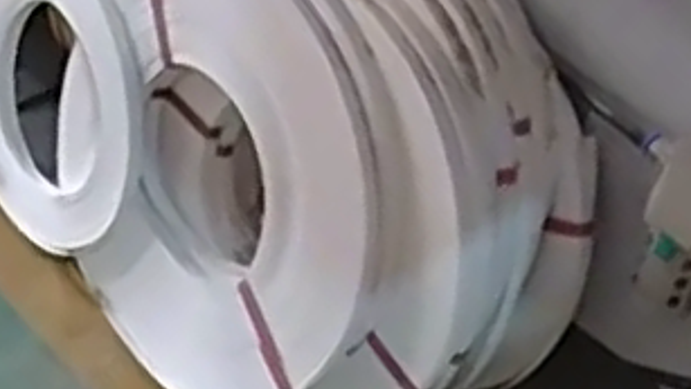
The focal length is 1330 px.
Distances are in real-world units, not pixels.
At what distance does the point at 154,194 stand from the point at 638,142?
42.9 cm

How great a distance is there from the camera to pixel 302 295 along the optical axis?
1052mm

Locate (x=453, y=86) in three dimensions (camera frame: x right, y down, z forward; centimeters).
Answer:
(7.8, -7.9, 97.8)

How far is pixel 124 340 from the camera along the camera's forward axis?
1.204 metres

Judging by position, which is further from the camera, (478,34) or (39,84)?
(39,84)

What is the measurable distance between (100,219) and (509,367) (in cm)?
39.2

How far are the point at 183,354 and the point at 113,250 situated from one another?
0.119 m

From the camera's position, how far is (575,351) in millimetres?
1248

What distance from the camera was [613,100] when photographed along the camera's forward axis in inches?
40.53

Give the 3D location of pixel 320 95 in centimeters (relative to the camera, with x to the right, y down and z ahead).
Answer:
(-1.9, -7.5, 100.9)

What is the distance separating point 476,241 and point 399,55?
0.485 ft

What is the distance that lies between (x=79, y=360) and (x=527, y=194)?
0.432m

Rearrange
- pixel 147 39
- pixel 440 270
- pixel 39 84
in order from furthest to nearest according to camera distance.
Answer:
pixel 39 84, pixel 147 39, pixel 440 270

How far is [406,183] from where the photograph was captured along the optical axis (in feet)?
3.205

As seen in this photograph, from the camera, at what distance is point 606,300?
108.1 centimetres

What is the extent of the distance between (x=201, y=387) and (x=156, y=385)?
0.044 metres

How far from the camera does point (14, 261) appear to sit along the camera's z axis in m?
1.249

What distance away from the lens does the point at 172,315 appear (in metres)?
1.169

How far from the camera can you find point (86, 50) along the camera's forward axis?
1.197 meters

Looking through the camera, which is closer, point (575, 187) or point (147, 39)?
point (575, 187)

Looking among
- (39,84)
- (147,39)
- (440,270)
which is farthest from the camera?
(39,84)

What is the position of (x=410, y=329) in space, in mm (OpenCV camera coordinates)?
(49, 101, 1013)
